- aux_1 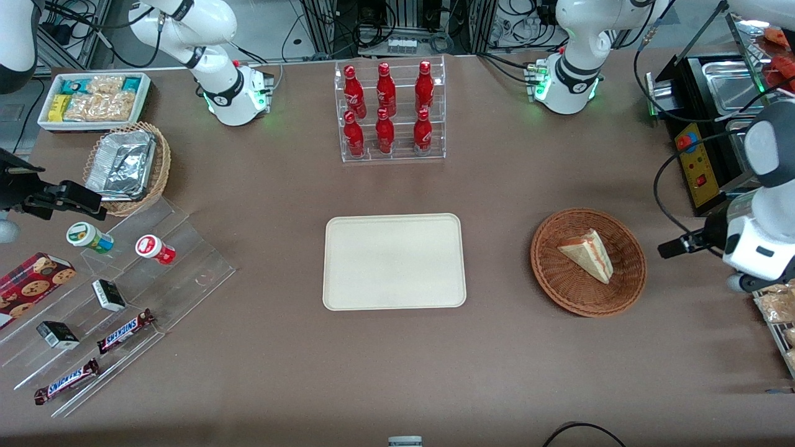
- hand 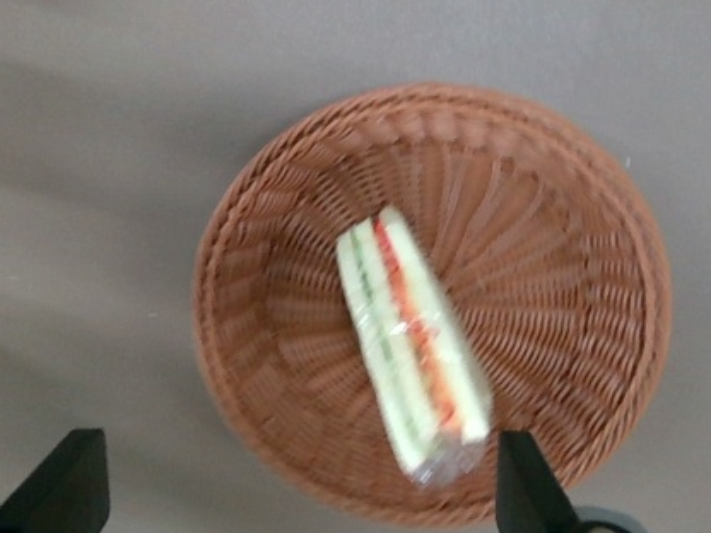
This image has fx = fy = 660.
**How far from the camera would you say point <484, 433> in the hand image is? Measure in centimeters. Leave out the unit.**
35

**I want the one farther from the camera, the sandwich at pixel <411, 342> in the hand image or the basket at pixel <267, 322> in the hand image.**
basket

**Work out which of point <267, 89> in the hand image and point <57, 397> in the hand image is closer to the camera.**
point <267, 89> in the hand image

